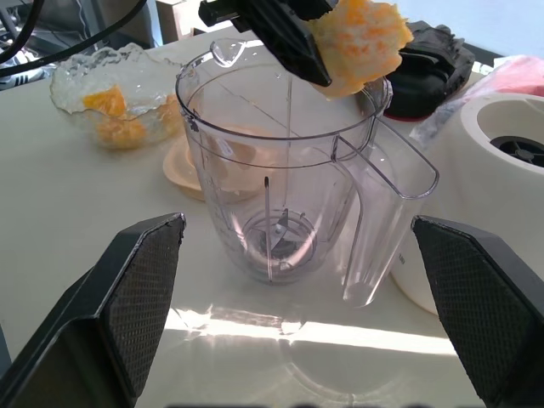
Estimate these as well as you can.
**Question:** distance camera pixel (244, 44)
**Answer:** Approximately 23.6 cm.

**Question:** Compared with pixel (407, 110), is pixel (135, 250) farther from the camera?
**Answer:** No.

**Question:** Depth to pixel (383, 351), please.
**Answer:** Looks like 26.5 cm.

